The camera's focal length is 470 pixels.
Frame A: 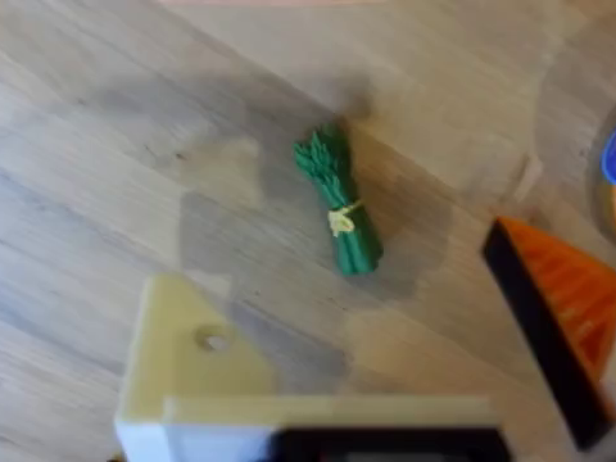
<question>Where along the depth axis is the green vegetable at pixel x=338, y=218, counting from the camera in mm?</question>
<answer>285mm</answer>
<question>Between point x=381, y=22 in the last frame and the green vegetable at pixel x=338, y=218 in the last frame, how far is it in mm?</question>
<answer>135mm</answer>
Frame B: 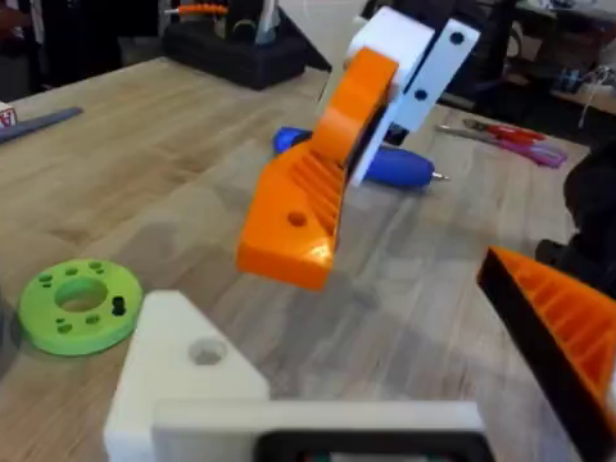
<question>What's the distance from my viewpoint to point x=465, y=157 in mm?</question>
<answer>733mm</answer>
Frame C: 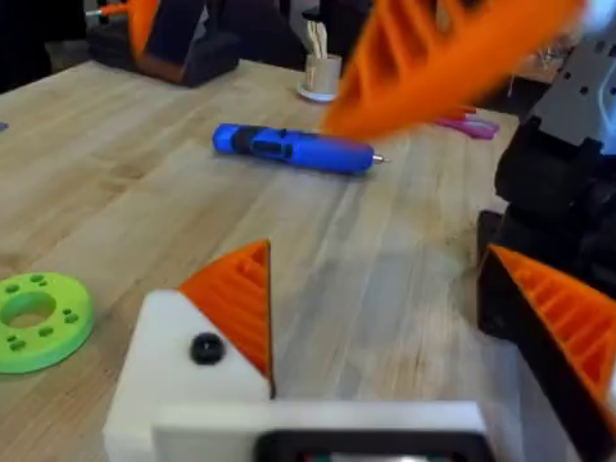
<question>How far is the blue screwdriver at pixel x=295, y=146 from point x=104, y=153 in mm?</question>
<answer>241mm</answer>
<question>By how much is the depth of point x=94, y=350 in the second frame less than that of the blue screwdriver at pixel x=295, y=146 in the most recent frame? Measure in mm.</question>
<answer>264mm</answer>
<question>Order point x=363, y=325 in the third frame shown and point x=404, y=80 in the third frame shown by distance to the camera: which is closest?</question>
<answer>point x=404, y=80 in the third frame shown</answer>
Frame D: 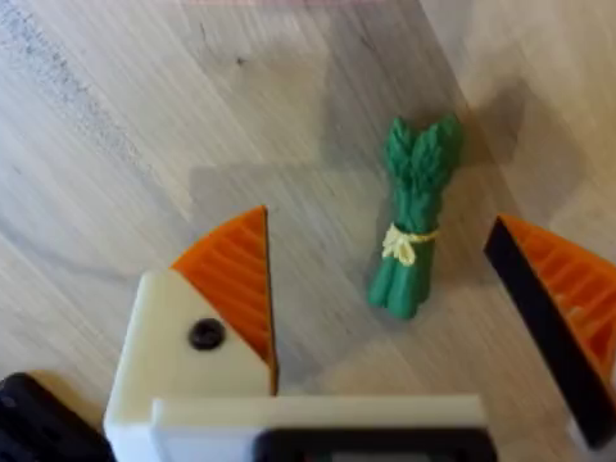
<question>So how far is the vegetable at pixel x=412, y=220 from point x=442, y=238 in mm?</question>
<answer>38mm</answer>
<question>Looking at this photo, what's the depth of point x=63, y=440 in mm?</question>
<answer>276mm</answer>
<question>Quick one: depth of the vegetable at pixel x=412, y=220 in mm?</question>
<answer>219mm</answer>
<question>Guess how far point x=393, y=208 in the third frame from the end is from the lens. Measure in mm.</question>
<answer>569mm</answer>
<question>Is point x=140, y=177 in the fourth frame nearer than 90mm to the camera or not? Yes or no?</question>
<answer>no</answer>
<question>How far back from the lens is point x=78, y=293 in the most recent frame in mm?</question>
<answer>247mm</answer>
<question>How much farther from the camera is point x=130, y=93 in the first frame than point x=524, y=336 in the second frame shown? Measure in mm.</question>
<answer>139mm</answer>
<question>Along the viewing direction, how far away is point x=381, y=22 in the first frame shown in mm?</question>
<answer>313mm</answer>
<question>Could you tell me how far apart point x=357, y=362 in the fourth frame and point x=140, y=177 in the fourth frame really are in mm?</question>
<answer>159mm</answer>
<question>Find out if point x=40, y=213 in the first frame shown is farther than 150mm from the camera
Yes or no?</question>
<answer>yes</answer>
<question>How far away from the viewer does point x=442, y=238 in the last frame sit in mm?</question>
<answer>249mm</answer>
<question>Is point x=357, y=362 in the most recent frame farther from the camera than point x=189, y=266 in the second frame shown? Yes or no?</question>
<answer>no</answer>
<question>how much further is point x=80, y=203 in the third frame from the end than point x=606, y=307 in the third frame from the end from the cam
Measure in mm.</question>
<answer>328mm</answer>
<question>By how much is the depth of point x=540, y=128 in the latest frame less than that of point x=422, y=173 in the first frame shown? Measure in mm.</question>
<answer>94mm</answer>
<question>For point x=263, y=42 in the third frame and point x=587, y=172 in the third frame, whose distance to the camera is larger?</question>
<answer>point x=263, y=42 in the third frame</answer>
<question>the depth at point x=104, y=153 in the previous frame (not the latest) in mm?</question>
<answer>570mm</answer>
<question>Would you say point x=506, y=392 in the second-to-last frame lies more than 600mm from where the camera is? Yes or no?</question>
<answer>no</answer>
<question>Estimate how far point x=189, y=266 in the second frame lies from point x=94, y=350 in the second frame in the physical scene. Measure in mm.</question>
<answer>120mm</answer>
